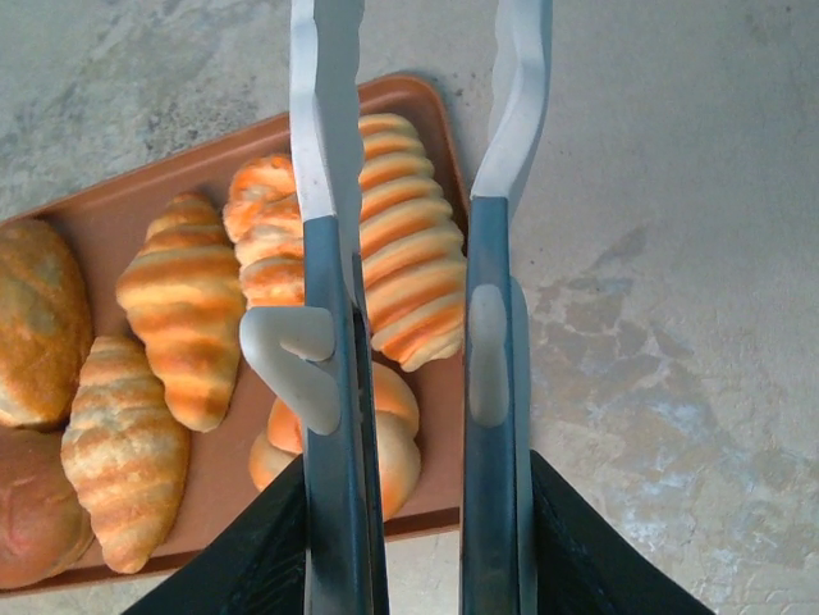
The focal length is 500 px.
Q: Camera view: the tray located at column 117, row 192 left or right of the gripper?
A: From what I can see, left.
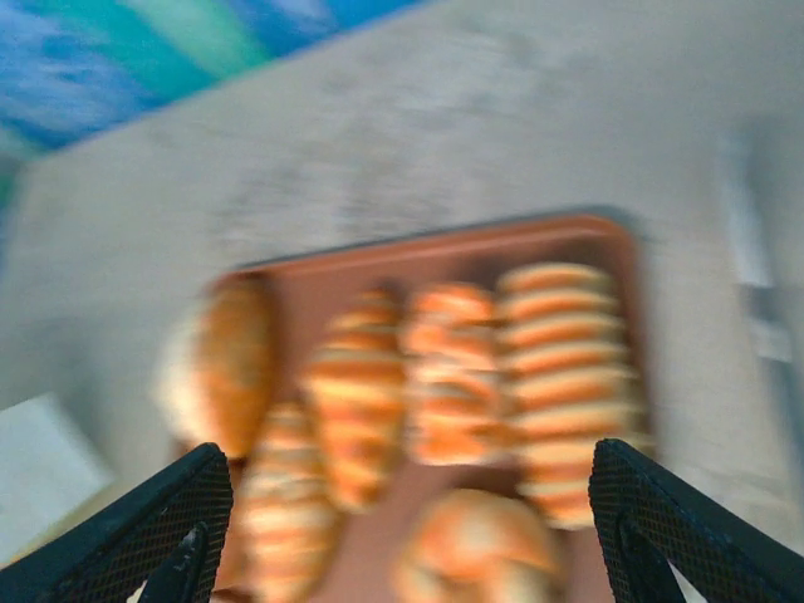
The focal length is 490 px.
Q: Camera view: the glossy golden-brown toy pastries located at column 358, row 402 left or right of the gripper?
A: From what I can see, left.
